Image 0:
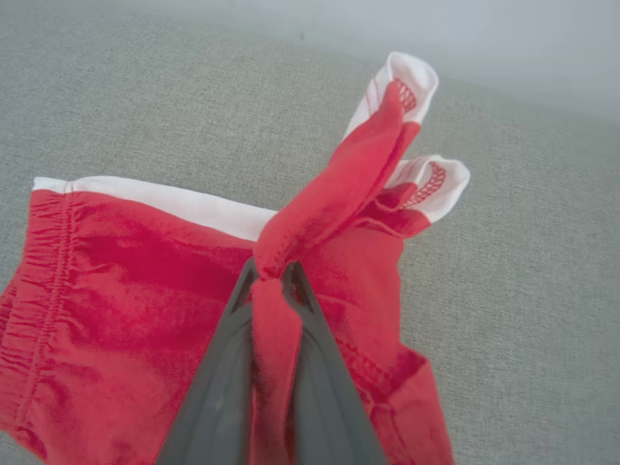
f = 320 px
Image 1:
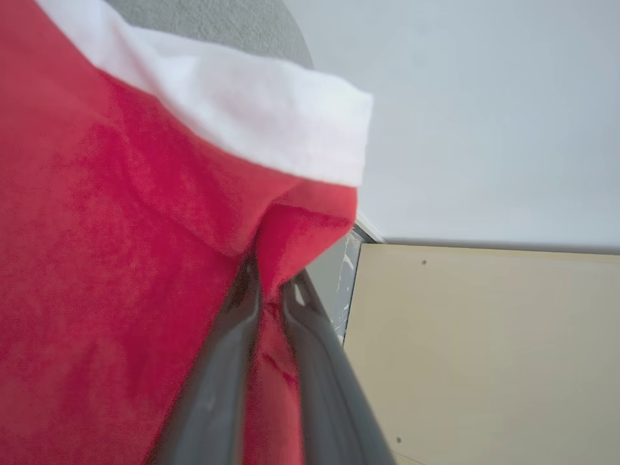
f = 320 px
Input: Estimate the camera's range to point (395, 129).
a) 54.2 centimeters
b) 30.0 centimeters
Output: a
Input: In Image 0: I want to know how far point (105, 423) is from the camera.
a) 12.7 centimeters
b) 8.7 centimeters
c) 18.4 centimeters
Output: a
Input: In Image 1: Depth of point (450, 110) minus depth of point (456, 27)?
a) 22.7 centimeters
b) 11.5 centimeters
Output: b
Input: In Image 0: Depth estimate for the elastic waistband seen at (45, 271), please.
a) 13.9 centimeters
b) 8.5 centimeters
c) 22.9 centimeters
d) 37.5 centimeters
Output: a
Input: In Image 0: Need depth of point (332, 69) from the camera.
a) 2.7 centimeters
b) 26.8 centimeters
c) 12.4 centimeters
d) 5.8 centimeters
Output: b
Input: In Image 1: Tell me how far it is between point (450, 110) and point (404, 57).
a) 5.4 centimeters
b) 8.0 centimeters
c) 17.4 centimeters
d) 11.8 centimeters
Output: d
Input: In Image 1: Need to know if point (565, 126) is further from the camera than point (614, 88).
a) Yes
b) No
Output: a
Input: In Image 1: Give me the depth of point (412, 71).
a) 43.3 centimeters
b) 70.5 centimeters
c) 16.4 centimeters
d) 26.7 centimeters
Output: a
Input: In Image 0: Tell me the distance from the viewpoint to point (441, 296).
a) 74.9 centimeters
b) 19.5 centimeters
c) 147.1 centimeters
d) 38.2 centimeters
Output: b
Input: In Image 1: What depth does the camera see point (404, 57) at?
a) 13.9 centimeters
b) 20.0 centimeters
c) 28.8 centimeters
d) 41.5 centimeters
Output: d
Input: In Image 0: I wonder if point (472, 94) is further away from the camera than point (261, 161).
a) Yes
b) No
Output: a
